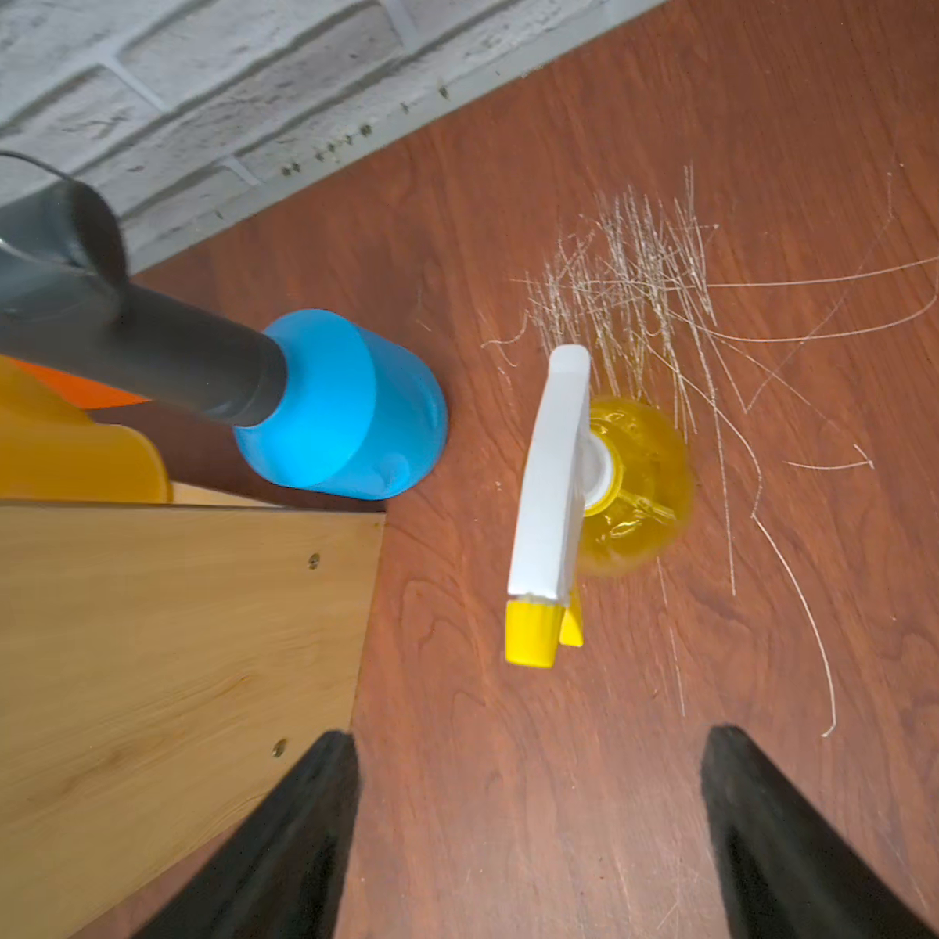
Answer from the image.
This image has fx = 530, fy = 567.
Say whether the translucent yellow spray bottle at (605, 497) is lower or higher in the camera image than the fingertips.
higher
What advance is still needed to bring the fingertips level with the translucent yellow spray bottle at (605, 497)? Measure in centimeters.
10.4
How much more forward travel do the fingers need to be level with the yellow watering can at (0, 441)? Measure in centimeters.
16.7
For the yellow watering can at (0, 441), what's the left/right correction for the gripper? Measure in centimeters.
left: 26.1
